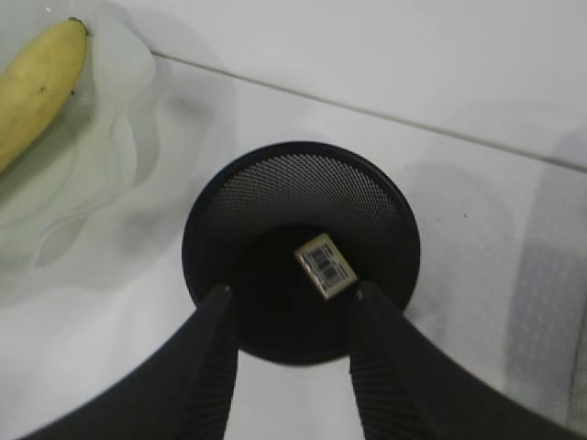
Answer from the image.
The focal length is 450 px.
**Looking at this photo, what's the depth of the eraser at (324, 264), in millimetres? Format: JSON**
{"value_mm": 245}

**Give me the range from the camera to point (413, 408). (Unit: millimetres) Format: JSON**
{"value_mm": 66}

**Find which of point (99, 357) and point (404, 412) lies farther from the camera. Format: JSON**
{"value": "point (99, 357)"}

